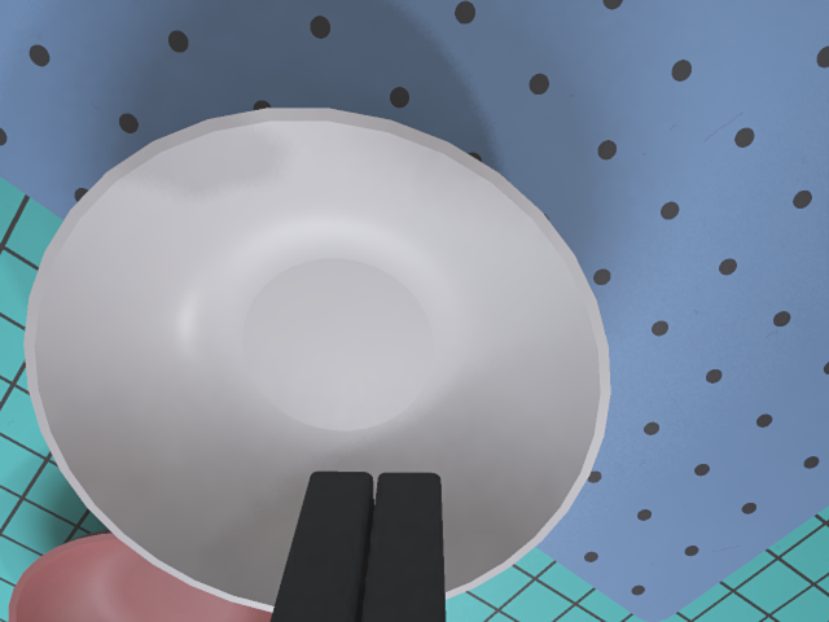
Does the bowl @ (312, 344) lie closer than 5.2 centimeters to the tips of the claw? Yes or no?
No
the 3d offset from hand to the bowl @ (114, 588) in hand frame
Left: 12.9 centimeters / down: 12.8 centimeters / forward: 8.3 centimeters
Lateral offset, tool tip to point (7, 456)?
Left: 16.1 centimeters
Moving forward 14 centimeters along where it's aimed, does the hand stay short of point (600, 70)? Yes or no?
No
Ignoring left-right and up-down, how far ahead of the fingers along the tool axis is point (128, 51)?
9.3 centimeters
is the gripper right of point (128, 51)
Yes or no?
Yes
